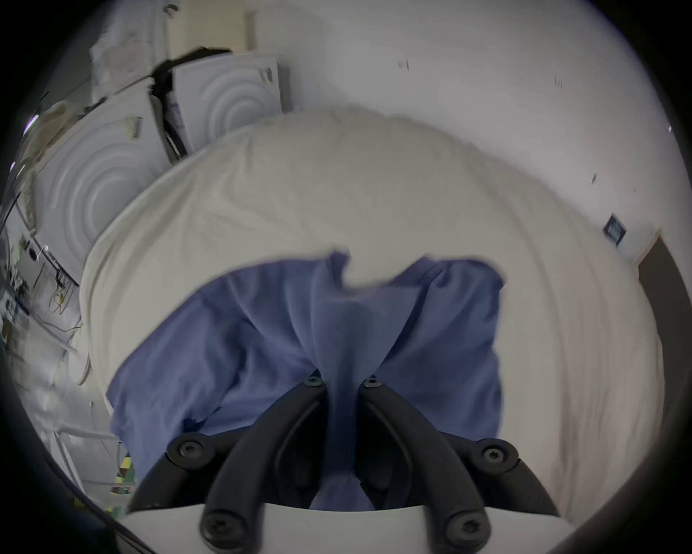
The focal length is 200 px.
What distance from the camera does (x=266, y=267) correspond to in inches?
7.73

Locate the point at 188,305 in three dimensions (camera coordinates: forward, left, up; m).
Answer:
(0.161, 0.154, -0.027)

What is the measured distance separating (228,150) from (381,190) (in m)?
0.416

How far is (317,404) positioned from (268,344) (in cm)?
9.2

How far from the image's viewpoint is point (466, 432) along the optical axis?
11.3 centimetres

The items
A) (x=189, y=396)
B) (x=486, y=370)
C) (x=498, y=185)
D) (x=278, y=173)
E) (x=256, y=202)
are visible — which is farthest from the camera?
(x=498, y=185)

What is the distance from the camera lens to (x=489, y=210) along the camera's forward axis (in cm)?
28.8

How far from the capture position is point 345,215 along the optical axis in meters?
0.249

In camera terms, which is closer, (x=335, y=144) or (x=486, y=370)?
(x=486, y=370)

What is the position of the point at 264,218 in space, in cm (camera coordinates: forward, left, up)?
(24.3, 10.5, 7.6)

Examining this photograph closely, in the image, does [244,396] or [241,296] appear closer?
[244,396]

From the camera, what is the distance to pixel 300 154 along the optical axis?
356mm

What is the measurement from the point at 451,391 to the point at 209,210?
1.219 feet

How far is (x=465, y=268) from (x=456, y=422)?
15.1cm

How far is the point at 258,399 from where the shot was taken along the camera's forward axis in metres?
0.126

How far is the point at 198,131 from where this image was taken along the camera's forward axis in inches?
19.89

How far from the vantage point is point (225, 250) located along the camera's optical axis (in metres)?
0.214

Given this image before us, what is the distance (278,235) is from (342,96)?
987 mm

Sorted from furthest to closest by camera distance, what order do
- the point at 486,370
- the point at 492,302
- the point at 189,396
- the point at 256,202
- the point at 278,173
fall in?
the point at 278,173 > the point at 256,202 > the point at 492,302 > the point at 486,370 > the point at 189,396

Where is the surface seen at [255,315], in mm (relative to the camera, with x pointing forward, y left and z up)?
(156, 74, -30)

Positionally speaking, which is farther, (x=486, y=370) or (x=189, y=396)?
(x=486, y=370)

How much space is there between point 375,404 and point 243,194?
32.2cm

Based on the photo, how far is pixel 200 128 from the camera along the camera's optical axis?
1.649 feet
